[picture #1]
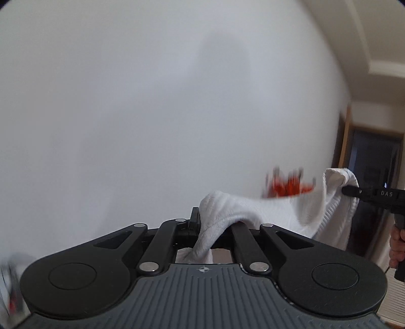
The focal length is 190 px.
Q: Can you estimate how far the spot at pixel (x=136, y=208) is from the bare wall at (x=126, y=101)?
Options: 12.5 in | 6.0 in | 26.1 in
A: 12.5 in
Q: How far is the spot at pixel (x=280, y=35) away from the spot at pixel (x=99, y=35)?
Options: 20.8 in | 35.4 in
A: 35.4 in
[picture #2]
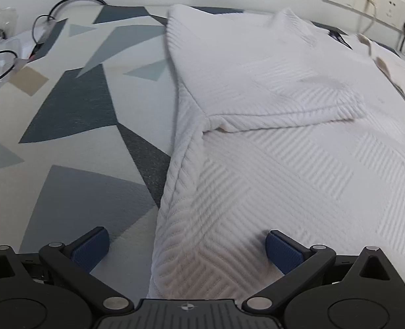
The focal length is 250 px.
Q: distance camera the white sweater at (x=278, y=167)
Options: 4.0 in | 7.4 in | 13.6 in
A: 7.4 in
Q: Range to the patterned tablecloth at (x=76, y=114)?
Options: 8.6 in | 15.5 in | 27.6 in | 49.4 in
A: 8.6 in
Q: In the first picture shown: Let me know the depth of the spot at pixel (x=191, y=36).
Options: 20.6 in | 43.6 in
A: 20.6 in
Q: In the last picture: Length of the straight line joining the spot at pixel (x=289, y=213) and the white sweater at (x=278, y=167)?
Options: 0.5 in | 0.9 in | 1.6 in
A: 1.6 in
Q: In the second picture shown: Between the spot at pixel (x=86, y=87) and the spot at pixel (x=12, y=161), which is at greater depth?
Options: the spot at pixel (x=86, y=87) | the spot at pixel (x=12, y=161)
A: the spot at pixel (x=86, y=87)
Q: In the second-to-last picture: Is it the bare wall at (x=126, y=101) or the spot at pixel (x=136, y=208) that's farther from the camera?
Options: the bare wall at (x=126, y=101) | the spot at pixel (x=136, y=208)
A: the spot at pixel (x=136, y=208)
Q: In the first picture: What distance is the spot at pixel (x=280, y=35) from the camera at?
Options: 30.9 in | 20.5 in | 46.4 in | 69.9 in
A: 30.9 in
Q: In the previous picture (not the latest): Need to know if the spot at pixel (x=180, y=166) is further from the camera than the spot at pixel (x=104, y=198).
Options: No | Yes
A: Yes
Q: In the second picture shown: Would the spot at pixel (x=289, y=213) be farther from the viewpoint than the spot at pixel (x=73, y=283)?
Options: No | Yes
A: Yes
